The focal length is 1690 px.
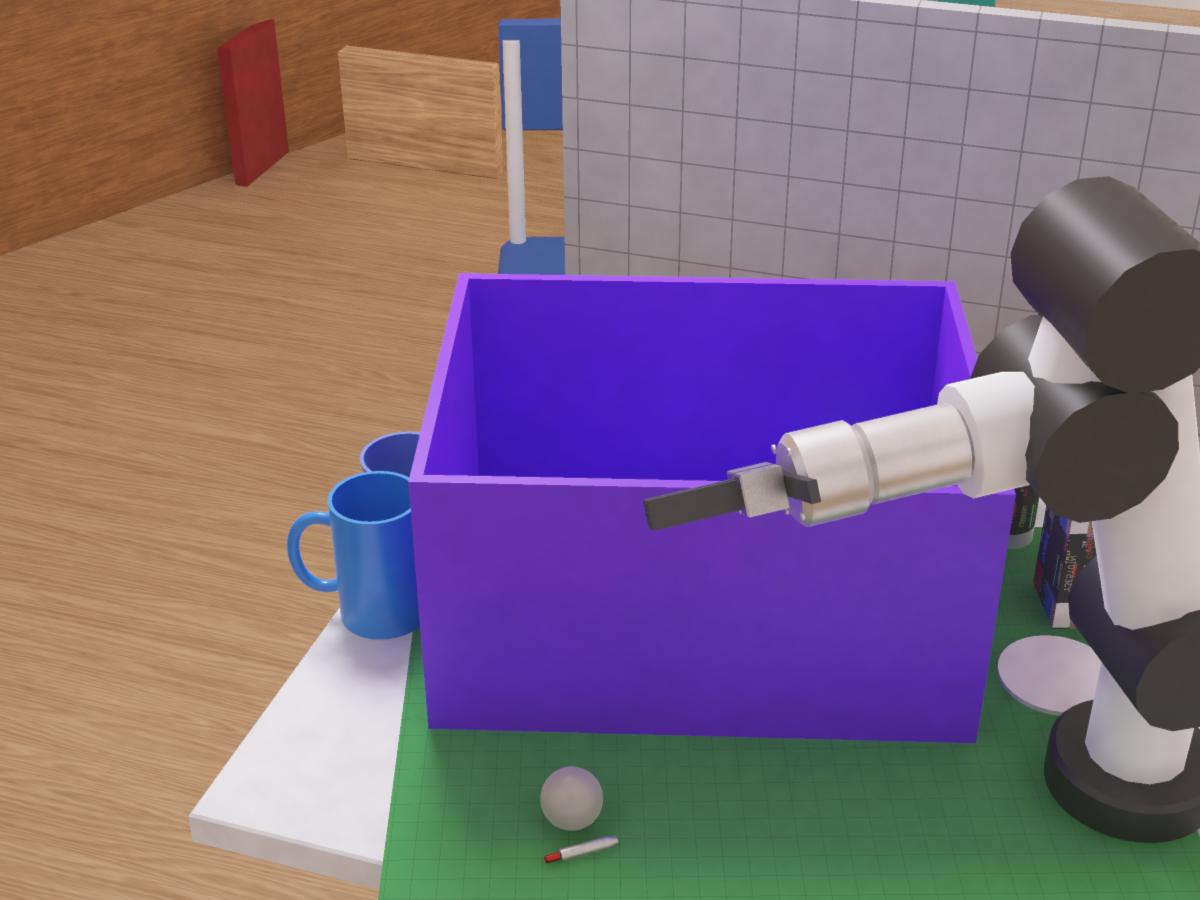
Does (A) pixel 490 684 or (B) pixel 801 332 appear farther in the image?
(B) pixel 801 332

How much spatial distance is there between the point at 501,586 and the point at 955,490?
314 mm

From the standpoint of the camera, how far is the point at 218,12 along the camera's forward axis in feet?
13.436

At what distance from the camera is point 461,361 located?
52.39 inches

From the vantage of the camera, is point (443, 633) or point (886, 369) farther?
point (886, 369)

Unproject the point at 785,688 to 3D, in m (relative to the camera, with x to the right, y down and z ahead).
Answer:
(0.132, 0.170, 1.209)

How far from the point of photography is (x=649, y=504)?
3.156 feet

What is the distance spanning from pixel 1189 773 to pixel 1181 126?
2.157ft

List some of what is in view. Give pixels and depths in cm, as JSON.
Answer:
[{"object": "coaster", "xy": [1049, 672], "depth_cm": 128.9}, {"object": "plug", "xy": [582, 849], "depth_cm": 113.5}]

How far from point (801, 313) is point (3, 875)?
1550mm

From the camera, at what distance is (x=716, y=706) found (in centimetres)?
122.1

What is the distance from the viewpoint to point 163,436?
3276mm

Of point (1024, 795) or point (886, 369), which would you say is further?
point (886, 369)

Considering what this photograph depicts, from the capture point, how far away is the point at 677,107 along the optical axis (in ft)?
5.538

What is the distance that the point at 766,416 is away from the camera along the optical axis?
1.427 metres

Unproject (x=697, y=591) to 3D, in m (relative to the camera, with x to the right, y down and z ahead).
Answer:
(0.067, 0.097, 1.164)

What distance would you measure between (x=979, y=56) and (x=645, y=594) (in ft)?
2.263

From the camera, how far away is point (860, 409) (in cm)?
141.9
